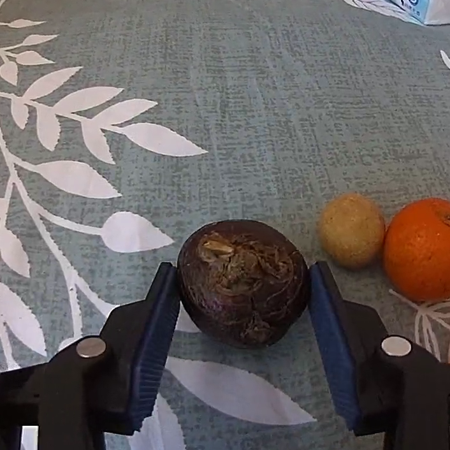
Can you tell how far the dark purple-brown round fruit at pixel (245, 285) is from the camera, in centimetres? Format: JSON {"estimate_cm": 10.6}
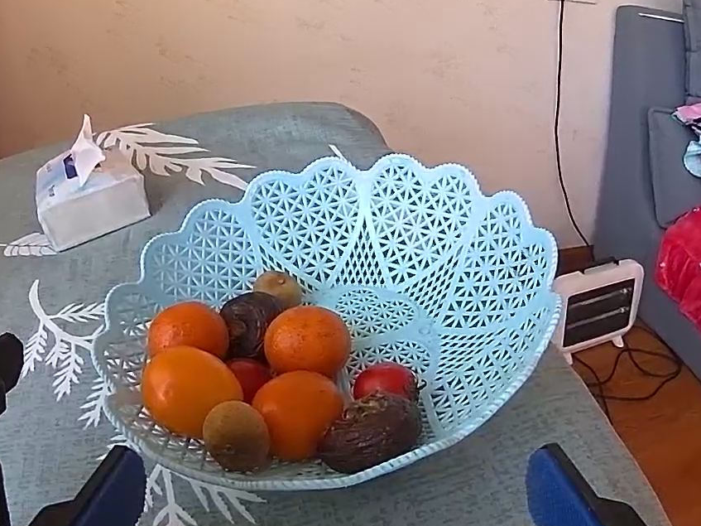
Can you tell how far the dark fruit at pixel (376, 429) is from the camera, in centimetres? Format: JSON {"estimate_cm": 17.3}
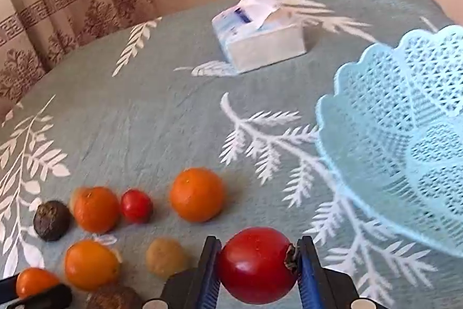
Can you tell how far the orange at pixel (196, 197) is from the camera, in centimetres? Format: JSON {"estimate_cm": 21.6}
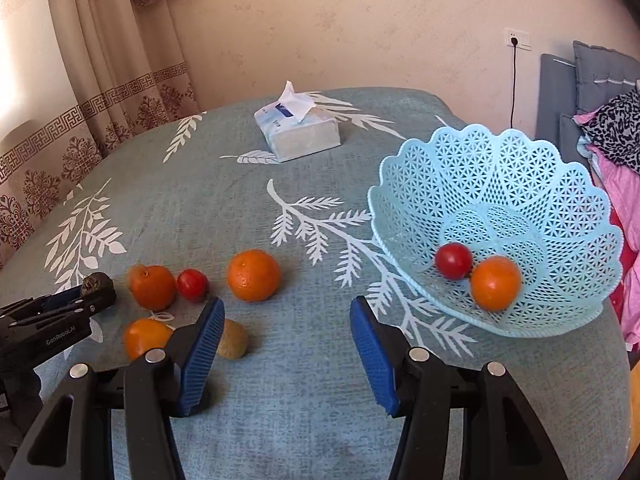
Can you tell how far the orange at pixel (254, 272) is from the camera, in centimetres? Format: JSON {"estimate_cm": 18.9}
